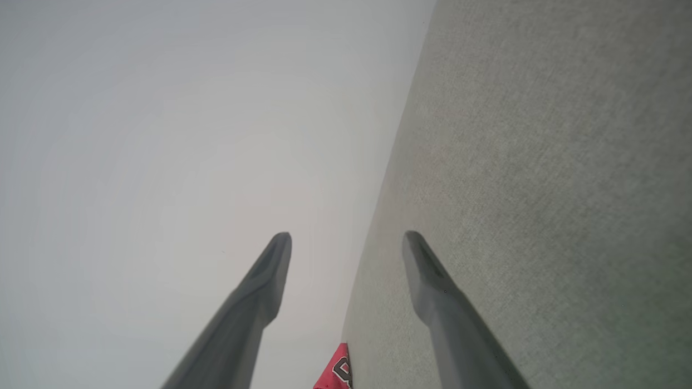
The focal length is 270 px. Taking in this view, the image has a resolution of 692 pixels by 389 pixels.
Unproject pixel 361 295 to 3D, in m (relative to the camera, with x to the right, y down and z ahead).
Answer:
(0.027, 0.183, 0.499)

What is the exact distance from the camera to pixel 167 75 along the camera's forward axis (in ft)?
1.608

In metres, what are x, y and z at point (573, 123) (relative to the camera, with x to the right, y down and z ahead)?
(0.111, -0.035, 0.132)

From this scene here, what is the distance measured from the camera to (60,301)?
2.423ft

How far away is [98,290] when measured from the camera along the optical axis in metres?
0.740

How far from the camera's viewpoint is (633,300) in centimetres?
10.7

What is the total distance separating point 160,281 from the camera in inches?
29.02

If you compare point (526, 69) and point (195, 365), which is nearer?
point (195, 365)

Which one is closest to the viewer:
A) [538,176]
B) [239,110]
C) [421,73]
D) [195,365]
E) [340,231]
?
[195,365]

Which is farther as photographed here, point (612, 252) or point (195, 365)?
point (612, 252)

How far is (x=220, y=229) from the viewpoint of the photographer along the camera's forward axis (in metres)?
0.672

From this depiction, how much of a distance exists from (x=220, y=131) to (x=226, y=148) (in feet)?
0.126

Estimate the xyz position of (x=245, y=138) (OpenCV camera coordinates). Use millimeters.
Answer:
(-212, -118, 571)

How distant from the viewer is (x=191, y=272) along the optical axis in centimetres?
72.1

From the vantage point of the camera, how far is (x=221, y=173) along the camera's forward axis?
60.6 cm

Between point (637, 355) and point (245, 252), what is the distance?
73.2 centimetres

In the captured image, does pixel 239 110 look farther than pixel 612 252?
Yes

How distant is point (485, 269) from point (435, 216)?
0.074 metres

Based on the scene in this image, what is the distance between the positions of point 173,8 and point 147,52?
0.302 ft

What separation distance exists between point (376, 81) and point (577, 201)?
46.1cm

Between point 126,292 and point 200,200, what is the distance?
0.410 m

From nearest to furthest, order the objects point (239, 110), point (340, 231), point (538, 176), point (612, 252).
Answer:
point (612, 252) < point (538, 176) < point (239, 110) < point (340, 231)

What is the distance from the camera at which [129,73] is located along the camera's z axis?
478 millimetres
